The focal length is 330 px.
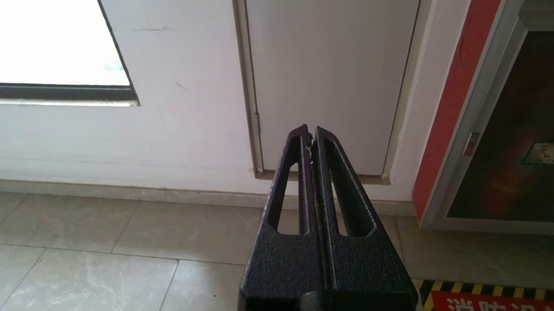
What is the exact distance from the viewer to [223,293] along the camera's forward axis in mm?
1233

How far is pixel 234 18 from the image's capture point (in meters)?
0.970

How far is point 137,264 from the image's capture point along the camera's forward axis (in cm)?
134.7

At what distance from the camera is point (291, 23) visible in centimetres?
98.5

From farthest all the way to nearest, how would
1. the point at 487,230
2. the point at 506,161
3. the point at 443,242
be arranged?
the point at 443,242
the point at 487,230
the point at 506,161

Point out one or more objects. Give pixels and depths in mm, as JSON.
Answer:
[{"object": "red floor sign", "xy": [513, 310], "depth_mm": 1119}]

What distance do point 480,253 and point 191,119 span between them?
1243mm

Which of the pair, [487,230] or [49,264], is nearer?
[487,230]

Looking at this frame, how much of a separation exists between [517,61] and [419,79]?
0.283 m

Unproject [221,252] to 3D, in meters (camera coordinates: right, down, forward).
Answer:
(-0.228, 0.400, 1.360)

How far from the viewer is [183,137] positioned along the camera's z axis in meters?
1.306

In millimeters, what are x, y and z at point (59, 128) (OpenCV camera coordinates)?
(-904, -112, 1372)

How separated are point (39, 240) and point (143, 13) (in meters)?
1.142

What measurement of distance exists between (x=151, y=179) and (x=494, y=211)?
1377 millimetres

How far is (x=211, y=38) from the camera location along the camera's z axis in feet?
3.340

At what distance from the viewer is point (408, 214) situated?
142.5 cm

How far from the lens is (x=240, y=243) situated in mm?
1386

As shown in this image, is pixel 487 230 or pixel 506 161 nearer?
pixel 506 161
